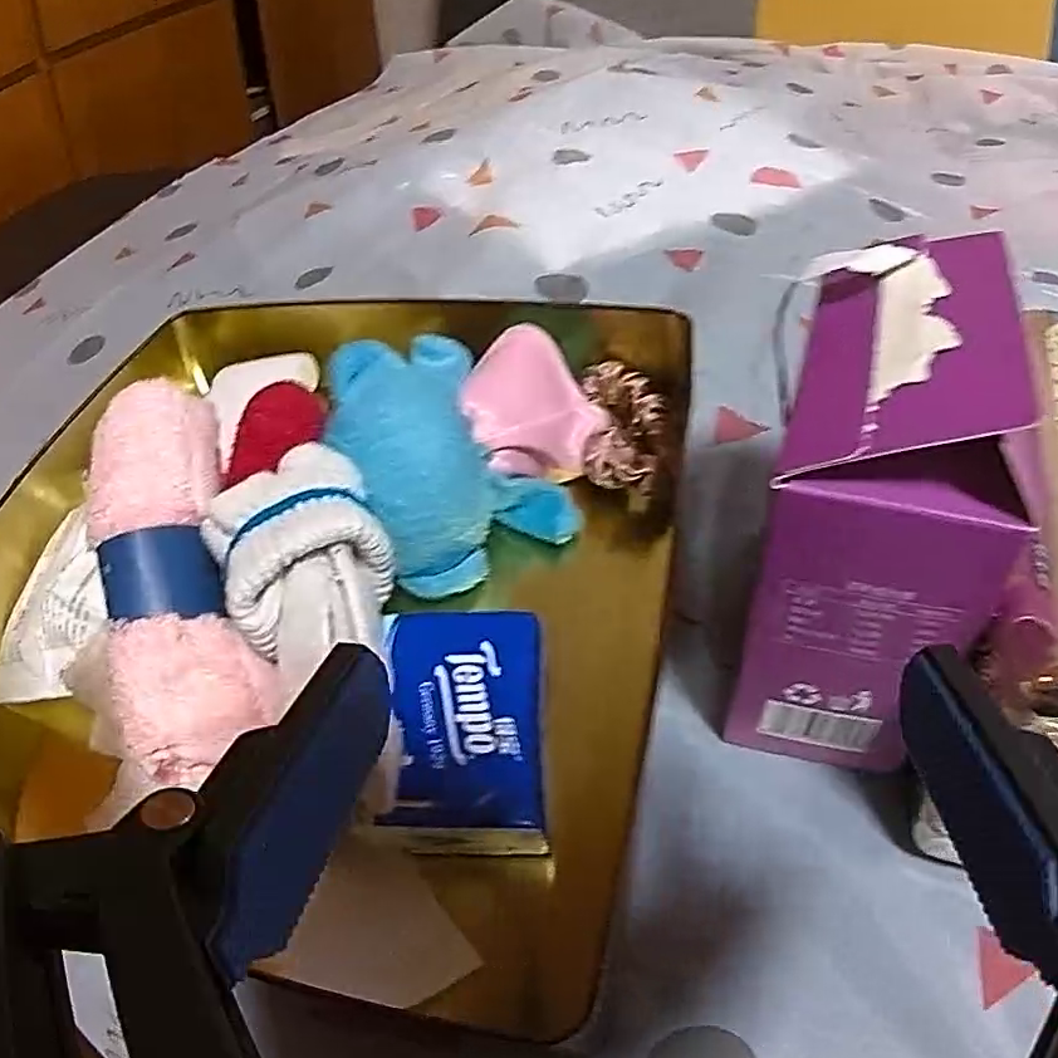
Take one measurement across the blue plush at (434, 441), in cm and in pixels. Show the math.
True size ≈ 7.8 cm
Endpoints: (385, 344), (485, 541)
Apparent size = √((485 - 385)² + (541 - 344)²) = 221 px
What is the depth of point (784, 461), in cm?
16.0
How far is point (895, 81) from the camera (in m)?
0.800
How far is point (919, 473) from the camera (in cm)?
15.6
